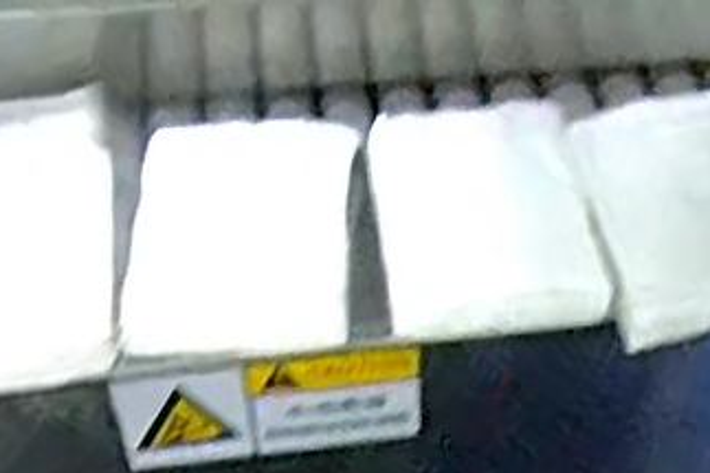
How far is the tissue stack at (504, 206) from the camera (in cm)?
45.6
